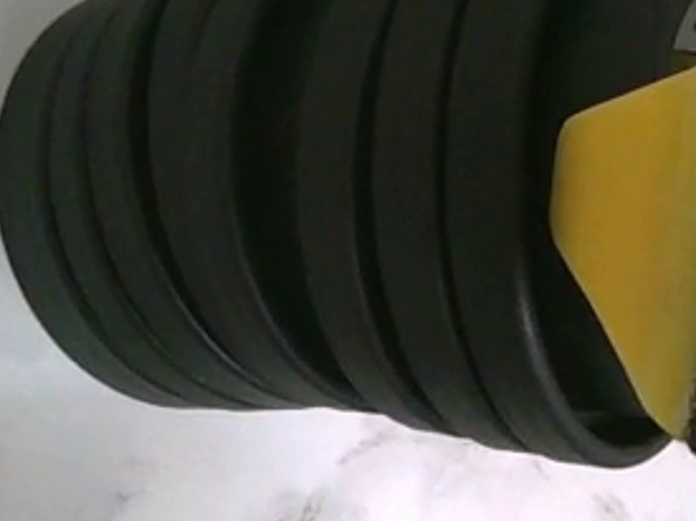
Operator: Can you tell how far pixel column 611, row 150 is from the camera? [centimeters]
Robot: 9.9 cm
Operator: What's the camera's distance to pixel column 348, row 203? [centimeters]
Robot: 12.8 cm
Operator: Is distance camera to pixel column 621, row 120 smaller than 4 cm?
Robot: No
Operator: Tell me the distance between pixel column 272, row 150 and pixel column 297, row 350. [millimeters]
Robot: 28 mm
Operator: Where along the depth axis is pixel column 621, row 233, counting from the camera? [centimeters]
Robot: 9.6 cm
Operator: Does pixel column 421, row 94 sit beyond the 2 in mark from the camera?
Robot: Yes
